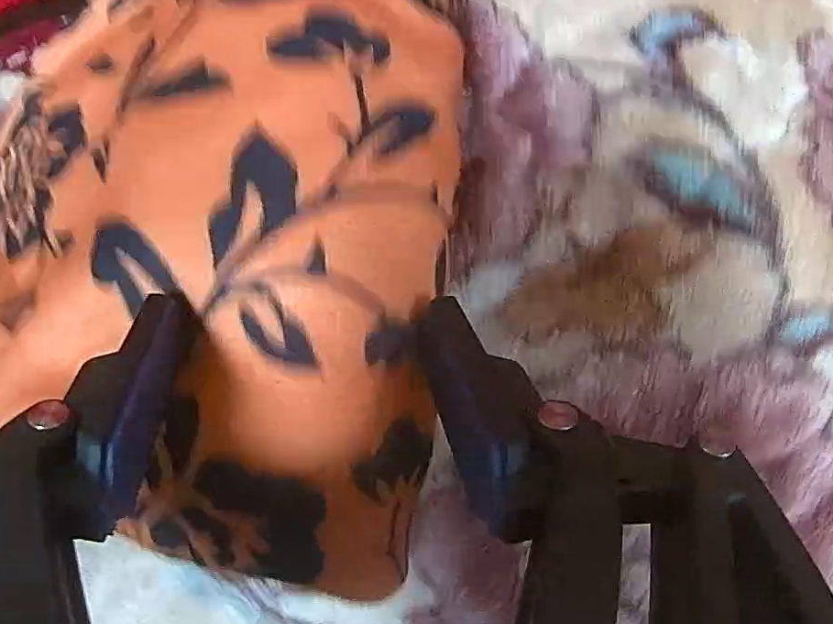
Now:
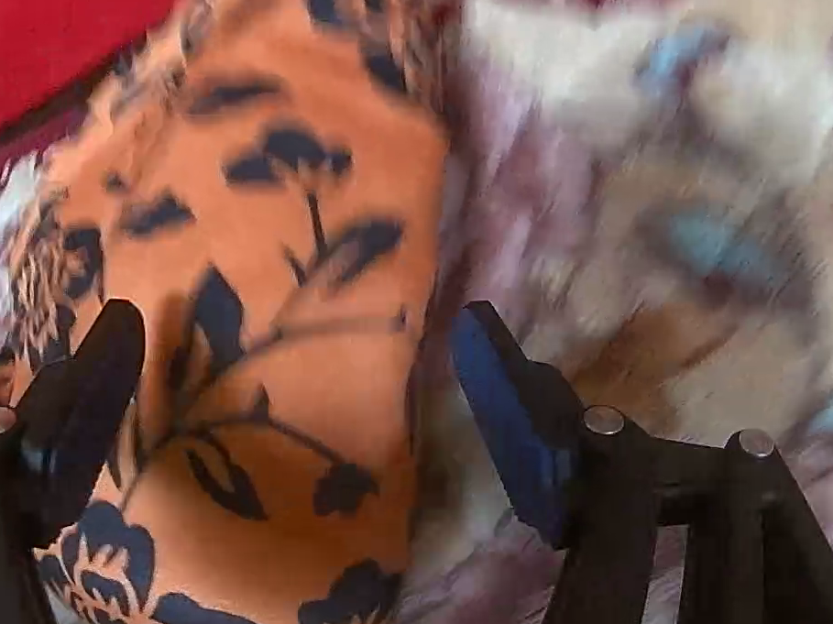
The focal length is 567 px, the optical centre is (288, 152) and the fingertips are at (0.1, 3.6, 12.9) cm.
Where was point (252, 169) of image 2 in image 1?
[295, 47]
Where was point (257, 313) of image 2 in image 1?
[310, 172]
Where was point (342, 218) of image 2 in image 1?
[382, 100]
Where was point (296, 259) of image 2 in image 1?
[345, 128]
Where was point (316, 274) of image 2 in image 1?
[363, 144]
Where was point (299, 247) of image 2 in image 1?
[347, 118]
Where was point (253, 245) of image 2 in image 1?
[302, 112]
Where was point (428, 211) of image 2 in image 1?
[454, 108]
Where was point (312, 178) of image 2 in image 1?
[355, 60]
